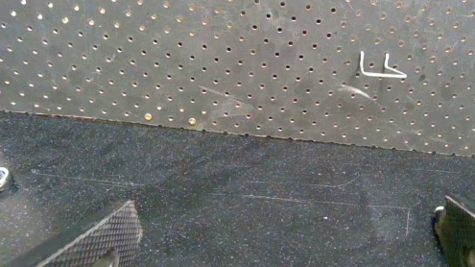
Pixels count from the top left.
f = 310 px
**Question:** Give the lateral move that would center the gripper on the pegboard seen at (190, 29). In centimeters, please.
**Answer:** Left: 11.1 centimeters

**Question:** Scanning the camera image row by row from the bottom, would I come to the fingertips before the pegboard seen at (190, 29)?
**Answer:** Yes

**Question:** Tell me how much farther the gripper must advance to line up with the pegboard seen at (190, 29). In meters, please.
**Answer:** 0.248 meters

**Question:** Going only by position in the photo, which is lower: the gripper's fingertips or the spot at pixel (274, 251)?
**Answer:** The spot at pixel (274, 251)

